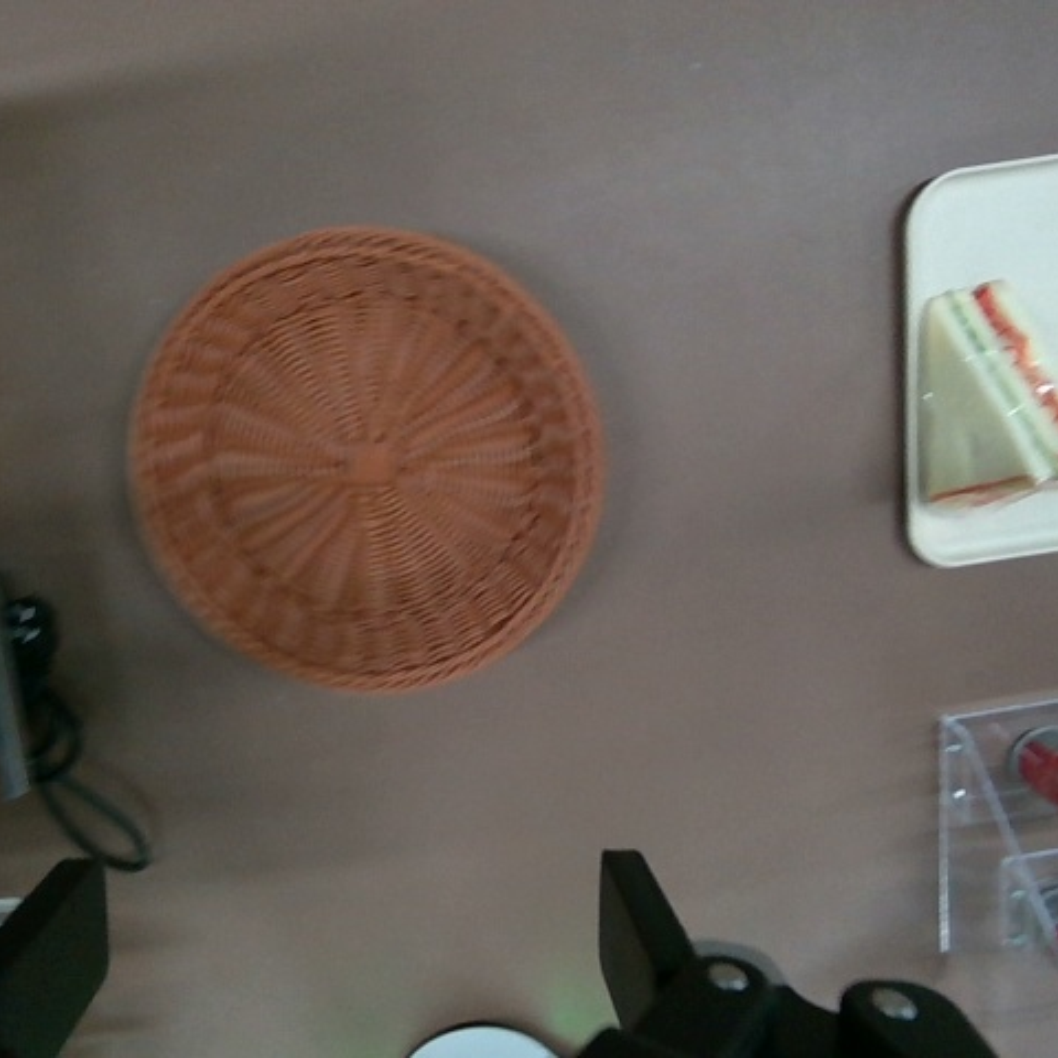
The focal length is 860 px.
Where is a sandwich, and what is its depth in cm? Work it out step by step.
Location: (1001, 397)
Edges: (963, 290), (1014, 495)
Span in the image = √((1014 − 963)² + (495 − 290)²) = 211 px
Physical span ≈ 13.9 cm
Depth = focal length × physical span / span in the image = 860 × 13.9 / 211 = 56.7 cm
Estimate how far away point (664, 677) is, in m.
0.63
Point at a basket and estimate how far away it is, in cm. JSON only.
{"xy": [366, 457], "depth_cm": 56.9}
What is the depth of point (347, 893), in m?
0.68
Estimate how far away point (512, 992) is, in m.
0.71
